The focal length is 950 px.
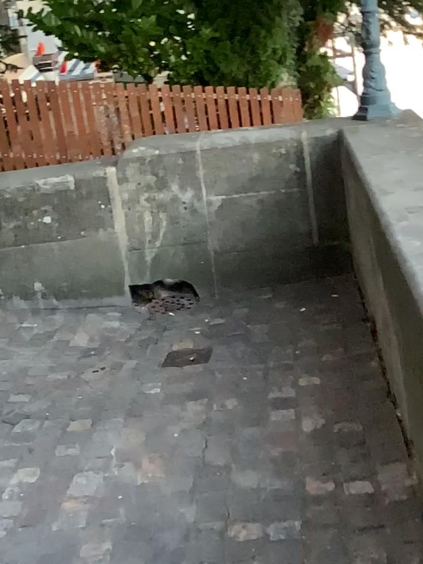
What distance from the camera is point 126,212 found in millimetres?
4959

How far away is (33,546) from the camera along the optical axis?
2754 millimetres

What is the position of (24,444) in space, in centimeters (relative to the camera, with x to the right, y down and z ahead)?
(-65, 56, 343)

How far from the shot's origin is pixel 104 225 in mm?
4983

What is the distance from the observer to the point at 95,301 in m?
5.03

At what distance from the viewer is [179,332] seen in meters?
4.45

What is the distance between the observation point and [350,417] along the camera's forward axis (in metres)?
3.34

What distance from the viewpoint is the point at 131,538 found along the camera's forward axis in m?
2.73

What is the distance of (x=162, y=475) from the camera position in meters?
3.08

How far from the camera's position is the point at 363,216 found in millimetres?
3660
